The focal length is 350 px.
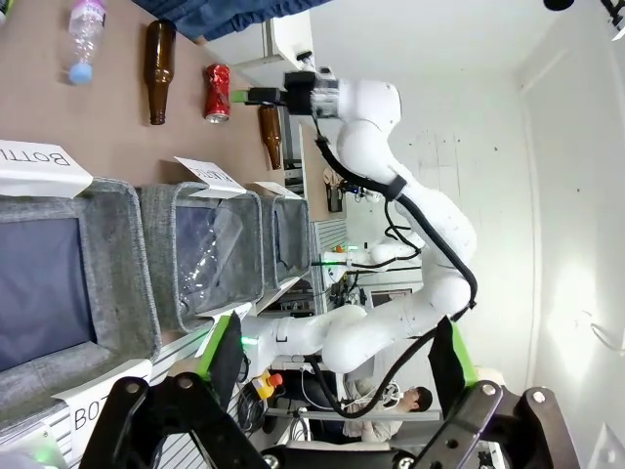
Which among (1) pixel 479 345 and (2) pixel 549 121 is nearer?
(2) pixel 549 121

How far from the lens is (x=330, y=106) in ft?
2.221

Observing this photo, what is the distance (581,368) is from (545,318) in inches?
30.90

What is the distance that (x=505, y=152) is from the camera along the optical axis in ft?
9.927

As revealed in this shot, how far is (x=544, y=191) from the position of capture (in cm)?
271.1

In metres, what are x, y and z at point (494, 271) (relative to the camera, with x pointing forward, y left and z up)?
(3.173, -1.795, -0.310)

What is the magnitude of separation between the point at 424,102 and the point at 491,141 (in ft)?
2.552

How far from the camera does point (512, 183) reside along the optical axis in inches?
119.32

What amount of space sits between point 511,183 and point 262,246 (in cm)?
311.3

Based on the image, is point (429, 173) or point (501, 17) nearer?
point (501, 17)

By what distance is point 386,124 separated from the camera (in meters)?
0.674

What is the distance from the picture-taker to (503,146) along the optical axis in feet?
9.925

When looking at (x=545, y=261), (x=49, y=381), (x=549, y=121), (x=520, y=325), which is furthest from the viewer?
(x=520, y=325)

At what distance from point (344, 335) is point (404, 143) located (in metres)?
2.903

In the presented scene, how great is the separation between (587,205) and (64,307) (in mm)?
2832

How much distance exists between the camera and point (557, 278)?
8.330 feet

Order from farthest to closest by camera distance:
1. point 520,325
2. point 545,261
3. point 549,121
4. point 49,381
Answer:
point 520,325 > point 545,261 > point 549,121 > point 49,381

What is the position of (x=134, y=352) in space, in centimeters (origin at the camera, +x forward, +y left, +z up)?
(39.8, 22.8, -14.4)

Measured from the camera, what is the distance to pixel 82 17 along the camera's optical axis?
329 millimetres

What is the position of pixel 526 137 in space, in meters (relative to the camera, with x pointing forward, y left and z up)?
(2.900, -2.077, 0.992)

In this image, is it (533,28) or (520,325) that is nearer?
(533,28)

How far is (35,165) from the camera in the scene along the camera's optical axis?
10.86 inches

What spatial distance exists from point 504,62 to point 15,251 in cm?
359.5
